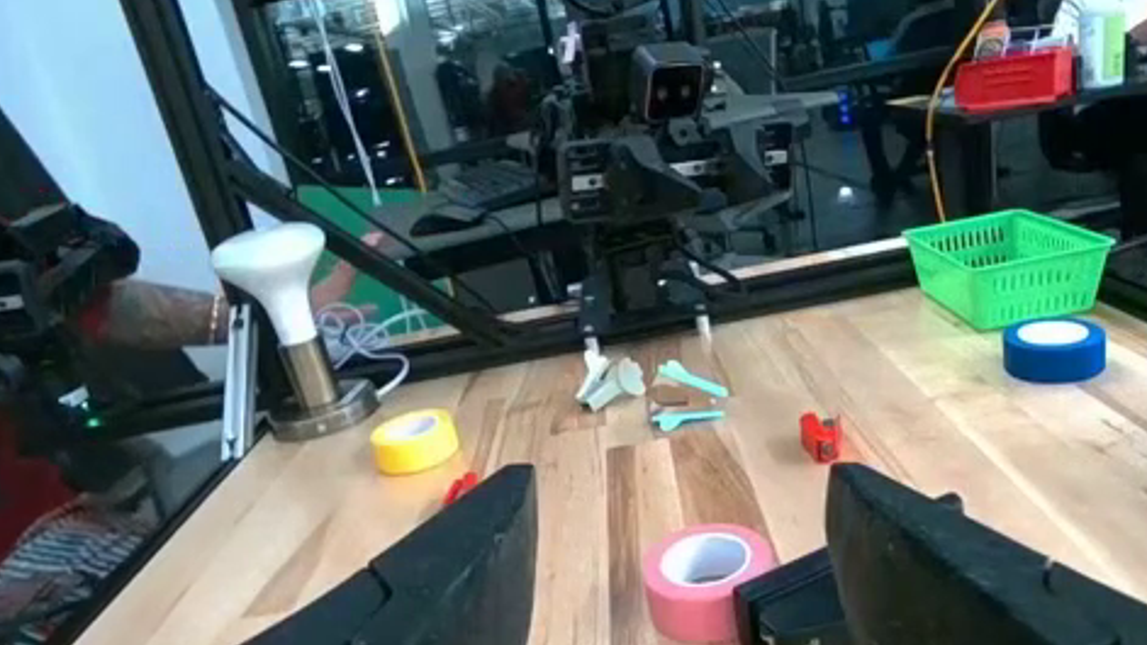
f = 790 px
Input: If a robot sorting these two by position mixed up its rule and ordered them left-to-right instead of right-to-left, which comes first, the small yellow tape roll seen at (417, 434) or the pink tape?
Output: The small yellow tape roll.
Input: If the pink tape tows the blue tape roll seen at (1055, 346) behind it, which way is the pair heading in the image, right or left?
Output: Left.
Input: The gripper is over the blue tape roll seen at (1055, 346) and must go to the small yellow tape roll seen at (417, 434). Which way across the image should it move, right or left?
Output: Left.
Input: To fix the centring error on the red basket seen at (1024, 79), should the camera be rotated right or left?
Output: Right.
